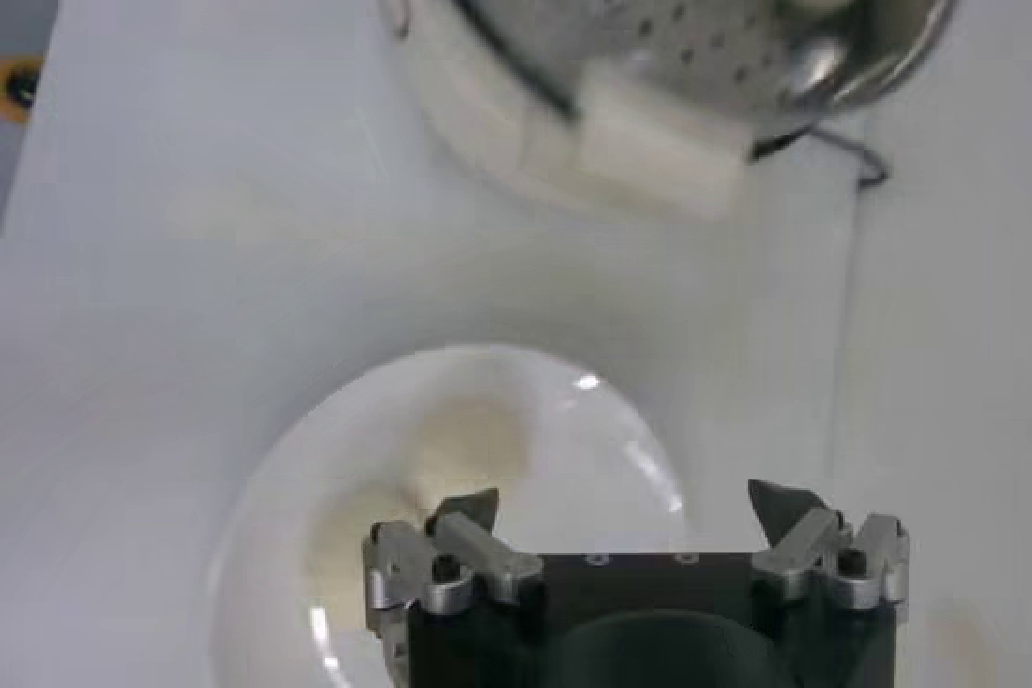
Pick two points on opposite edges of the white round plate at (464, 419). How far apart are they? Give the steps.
Physical span ≈ 27.8 cm
Opposite edges: (212, 605), (633, 410)
Span in pixels = √((633 − 212)² + (605 − 410)²) = 464 px
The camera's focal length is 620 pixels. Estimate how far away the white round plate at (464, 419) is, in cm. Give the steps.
Distance = focal length × physical span / span in pixels = 620 × 27.8 / 464 = 37.1 cm
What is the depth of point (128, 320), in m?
0.342
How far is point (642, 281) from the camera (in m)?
0.473
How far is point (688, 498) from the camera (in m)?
0.486
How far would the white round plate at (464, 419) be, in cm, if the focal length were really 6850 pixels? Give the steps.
Distance = focal length × physical span / span in pixels = 6850 × 27.8 / 464 = 410.4 cm
